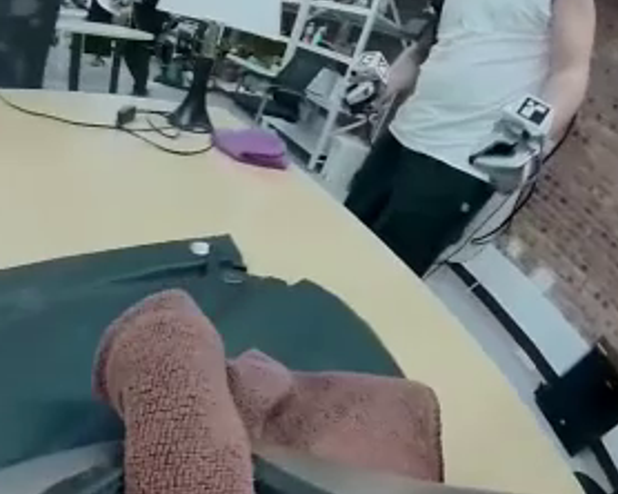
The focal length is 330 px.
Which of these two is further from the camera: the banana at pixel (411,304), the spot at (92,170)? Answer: I can't tell, because I don't see any banana.
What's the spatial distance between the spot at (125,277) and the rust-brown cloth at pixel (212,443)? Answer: My estimate is 18.9 cm.
